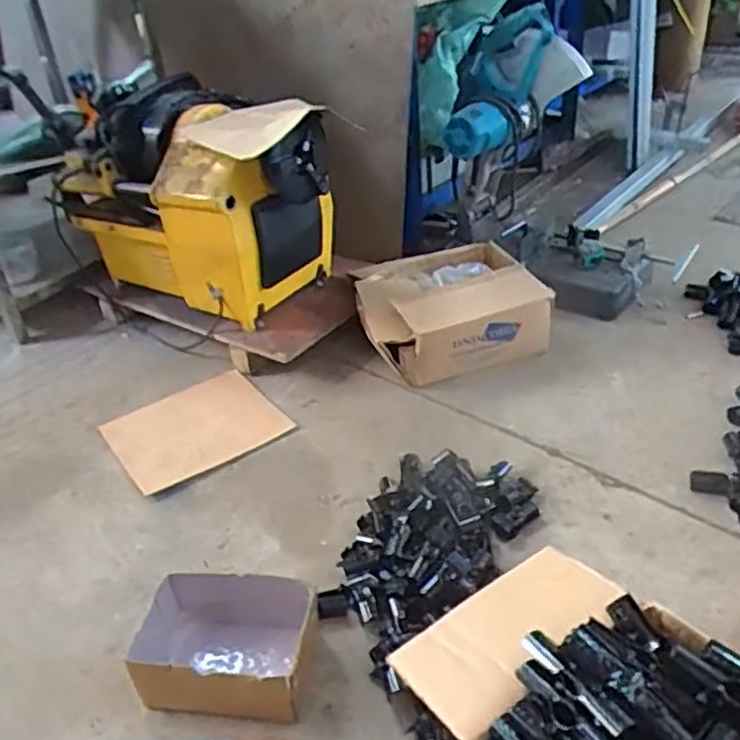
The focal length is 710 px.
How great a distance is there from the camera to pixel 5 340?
5.715 feet

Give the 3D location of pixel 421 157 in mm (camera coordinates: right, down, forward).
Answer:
(140, -579, 1936)

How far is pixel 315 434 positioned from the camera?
1.333m

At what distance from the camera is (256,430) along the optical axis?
1349 millimetres

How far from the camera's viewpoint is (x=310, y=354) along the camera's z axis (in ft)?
4.916

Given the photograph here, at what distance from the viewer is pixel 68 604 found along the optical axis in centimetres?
104.3

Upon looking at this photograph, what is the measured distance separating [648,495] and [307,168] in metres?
0.850

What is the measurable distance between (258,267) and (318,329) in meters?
0.182

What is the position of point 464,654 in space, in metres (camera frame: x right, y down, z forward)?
(0.102, 0.306, 0.761)

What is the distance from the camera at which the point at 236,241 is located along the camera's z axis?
137.3 cm

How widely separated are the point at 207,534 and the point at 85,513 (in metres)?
0.241

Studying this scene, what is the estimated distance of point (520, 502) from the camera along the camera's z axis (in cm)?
110.2

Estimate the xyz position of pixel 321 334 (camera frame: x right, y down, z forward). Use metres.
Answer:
(-0.102, -0.075, 1.504)

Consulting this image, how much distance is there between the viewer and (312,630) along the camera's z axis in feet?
3.161

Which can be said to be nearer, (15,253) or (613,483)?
(613,483)

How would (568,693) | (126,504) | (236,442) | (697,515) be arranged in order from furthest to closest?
1. (236,442)
2. (126,504)
3. (697,515)
4. (568,693)

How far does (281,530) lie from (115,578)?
0.838 ft

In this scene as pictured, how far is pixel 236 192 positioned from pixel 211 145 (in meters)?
0.098

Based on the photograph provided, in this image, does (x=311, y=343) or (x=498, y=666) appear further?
(x=311, y=343)

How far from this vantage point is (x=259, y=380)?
1498 mm

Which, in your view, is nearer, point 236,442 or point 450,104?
point 236,442

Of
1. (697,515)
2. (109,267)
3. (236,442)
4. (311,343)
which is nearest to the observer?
(697,515)

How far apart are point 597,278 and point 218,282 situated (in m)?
0.850
